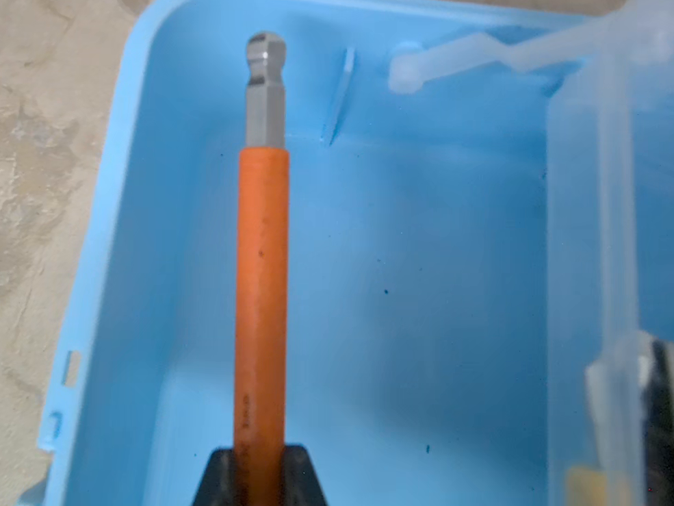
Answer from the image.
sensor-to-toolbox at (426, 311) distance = 17.8 centimetres.
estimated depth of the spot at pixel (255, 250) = 9.0 centimetres.
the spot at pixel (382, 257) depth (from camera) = 17.8 centimetres.
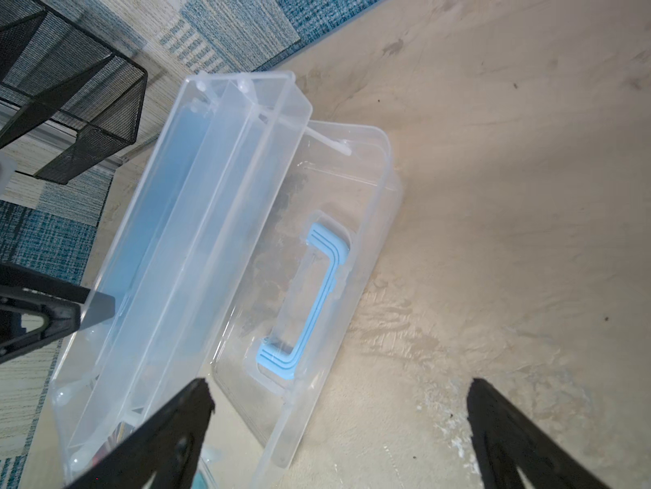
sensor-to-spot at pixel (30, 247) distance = 63.4 centimetres.
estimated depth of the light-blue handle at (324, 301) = 24.1 centimetres.
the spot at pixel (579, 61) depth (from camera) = 17.5 centimetres.
